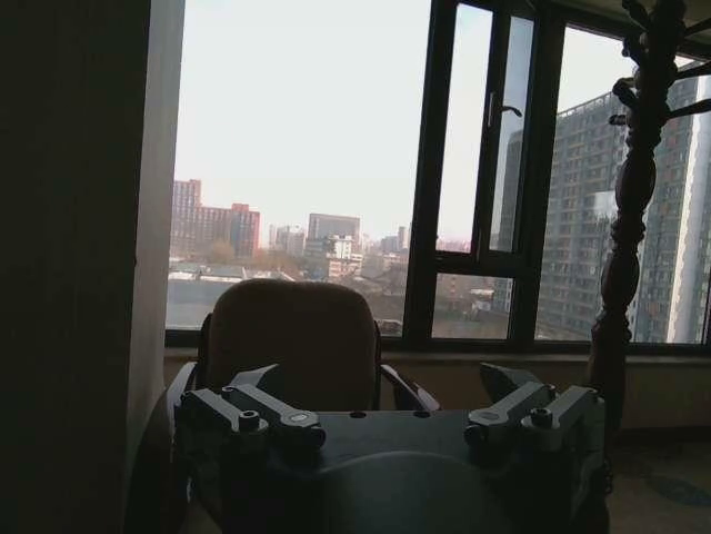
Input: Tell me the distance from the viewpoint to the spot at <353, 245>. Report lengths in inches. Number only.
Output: 56.9
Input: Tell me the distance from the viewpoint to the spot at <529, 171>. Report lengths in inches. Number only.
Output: 63.3
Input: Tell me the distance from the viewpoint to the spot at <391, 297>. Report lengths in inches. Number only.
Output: 59.4
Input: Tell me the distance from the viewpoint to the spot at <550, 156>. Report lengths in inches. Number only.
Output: 63.8
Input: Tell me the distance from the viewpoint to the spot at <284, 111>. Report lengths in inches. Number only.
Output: 52.2
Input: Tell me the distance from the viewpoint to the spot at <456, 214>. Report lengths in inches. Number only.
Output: 60.3
